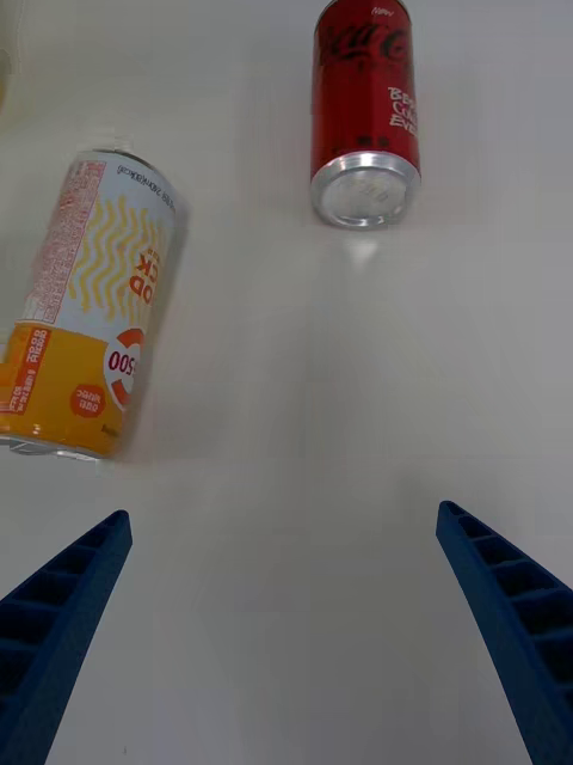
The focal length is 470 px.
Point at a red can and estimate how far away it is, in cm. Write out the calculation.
Pixel: (364, 114)
Edges: (312, 115), (417, 115)
Apparent span = 417 - 312 = 105 px
Physical span ~ 5.1 cm
Distance from the camera = focal length * physical span / apparent span = 470 * 5.1 / 105 = 22.8 cm
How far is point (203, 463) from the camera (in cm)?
21.6
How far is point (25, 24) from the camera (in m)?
0.296
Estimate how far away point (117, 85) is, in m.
0.281
